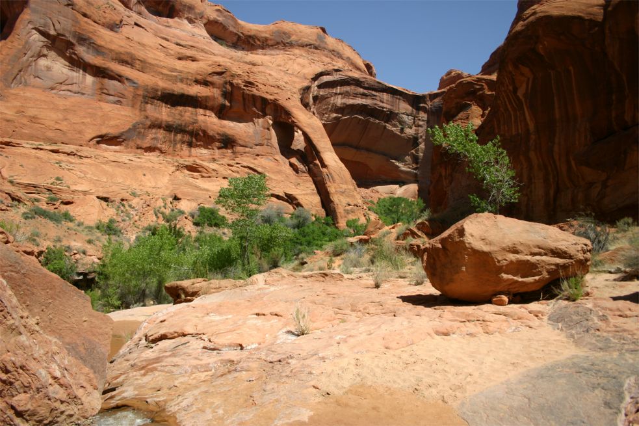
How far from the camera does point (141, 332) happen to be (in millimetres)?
8078

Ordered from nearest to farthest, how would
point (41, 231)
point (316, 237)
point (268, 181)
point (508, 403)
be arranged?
point (508, 403)
point (41, 231)
point (316, 237)
point (268, 181)

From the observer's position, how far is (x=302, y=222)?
31.5 m

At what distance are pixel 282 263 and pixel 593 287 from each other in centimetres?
1398

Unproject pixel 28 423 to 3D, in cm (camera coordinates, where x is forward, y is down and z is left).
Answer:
(356, 171, 237)

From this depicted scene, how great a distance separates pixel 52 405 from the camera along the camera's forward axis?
377 cm

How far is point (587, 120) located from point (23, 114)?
29.7 metres

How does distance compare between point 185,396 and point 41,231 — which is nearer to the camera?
point 185,396

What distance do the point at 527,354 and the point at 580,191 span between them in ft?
43.0

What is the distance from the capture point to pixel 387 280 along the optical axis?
9719 millimetres

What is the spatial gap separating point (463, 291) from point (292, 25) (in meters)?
51.8

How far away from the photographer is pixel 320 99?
1726 inches

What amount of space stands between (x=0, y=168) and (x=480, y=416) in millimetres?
27828

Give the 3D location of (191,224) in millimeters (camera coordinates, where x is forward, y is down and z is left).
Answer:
(28078, 752, 8234)

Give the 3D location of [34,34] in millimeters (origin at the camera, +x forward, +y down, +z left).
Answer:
(27703, -11341, 18064)

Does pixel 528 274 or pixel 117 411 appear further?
pixel 528 274

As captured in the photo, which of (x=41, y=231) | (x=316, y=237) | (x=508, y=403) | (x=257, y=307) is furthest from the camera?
(x=316, y=237)

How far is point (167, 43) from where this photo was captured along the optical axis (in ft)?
118

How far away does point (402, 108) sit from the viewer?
157 ft

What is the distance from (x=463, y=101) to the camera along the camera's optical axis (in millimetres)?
23766

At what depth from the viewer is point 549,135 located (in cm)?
1662

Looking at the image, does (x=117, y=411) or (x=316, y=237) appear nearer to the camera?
(x=117, y=411)

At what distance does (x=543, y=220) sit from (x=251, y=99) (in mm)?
25073
